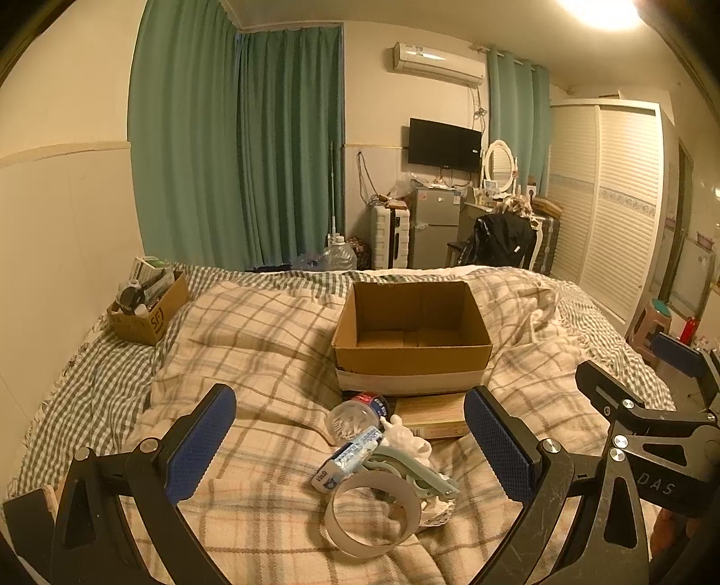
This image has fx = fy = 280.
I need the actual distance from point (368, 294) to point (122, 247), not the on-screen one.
A string stretched from point (368, 294) to point (122, 247) would measure 81.1 cm.
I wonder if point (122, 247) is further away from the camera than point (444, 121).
No.
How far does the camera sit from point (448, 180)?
Point (448, 180) is at a depth of 229.6 cm.
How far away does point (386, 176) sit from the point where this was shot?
From the lens, point (386, 176) is about 227.5 cm away.
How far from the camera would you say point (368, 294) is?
In this image, the depth of point (368, 294) is roughly 52.0 cm.
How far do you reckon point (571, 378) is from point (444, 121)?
Going straight from point (571, 378) to point (444, 121) covers 258.8 cm.
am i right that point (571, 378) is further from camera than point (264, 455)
Yes.
